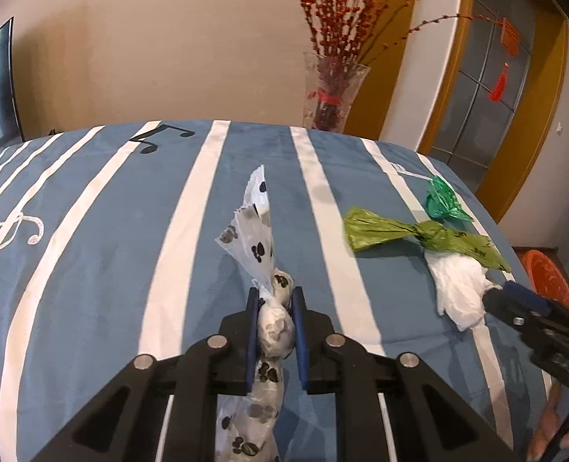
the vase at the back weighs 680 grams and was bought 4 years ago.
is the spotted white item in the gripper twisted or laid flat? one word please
twisted
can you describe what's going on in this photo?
a dark gripper is holding a twisted white piece with dark spots over a surface covered in a blue-grey and white striped cloth. a few other knotted or crumpled pieces in green, olive and white lie off to the right, near part of another dark gripper and a bit of a hand. a vase with red-berried branches stands at the back.
How much more distant than the surface at [369, 256] is the surface at [434, 209] (cm)? Reply in plain English.
Around 6.0 cm deeper.
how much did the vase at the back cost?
i can't tell what the vase cost from the photo.
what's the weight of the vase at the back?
the vase weighs 680 grams.
